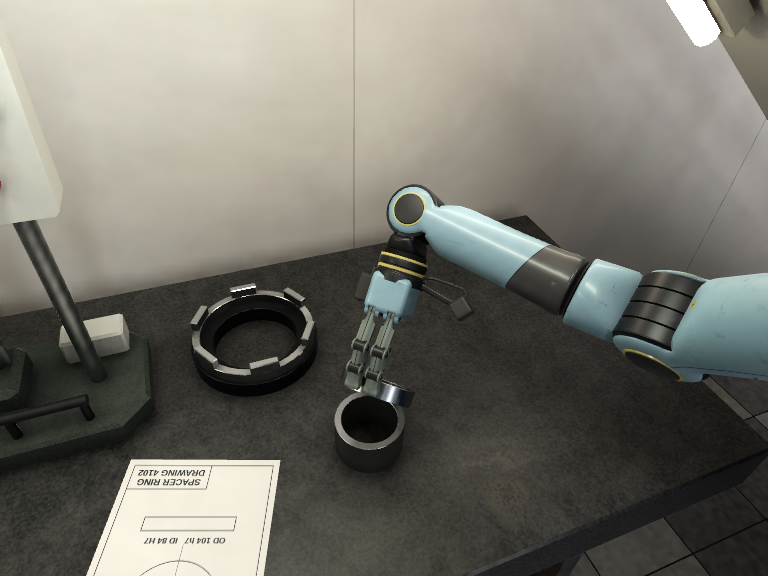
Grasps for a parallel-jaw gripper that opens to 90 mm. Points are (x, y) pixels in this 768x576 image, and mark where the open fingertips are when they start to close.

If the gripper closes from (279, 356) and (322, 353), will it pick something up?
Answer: Yes

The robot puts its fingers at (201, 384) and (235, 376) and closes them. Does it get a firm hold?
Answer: No

